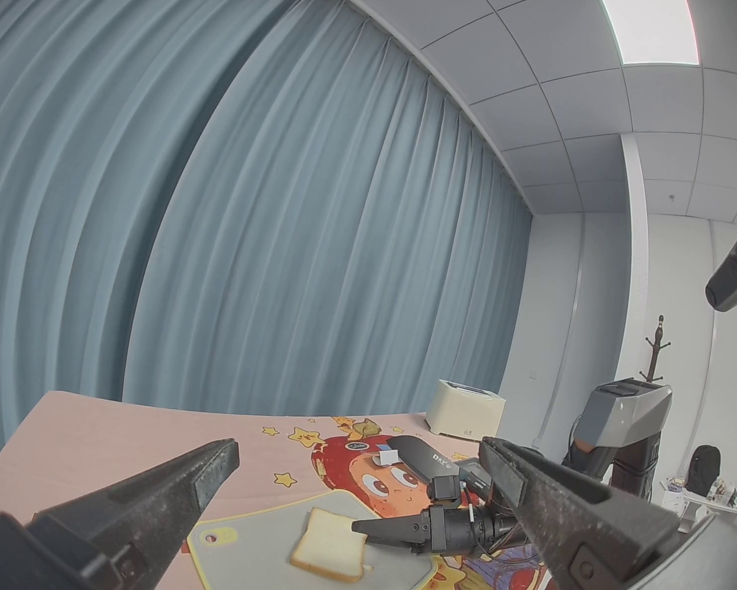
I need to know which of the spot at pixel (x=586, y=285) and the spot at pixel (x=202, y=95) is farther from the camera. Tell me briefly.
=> the spot at pixel (x=586, y=285)
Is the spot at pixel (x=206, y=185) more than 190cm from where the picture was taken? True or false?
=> False
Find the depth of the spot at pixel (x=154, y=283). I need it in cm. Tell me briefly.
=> It's roughly 70.1cm from the lens.
